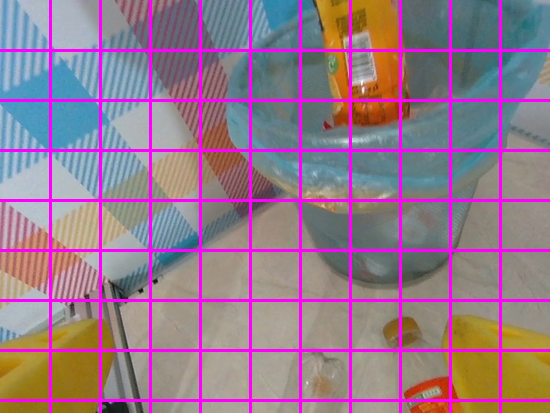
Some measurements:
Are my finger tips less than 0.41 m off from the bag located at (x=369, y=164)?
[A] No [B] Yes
B
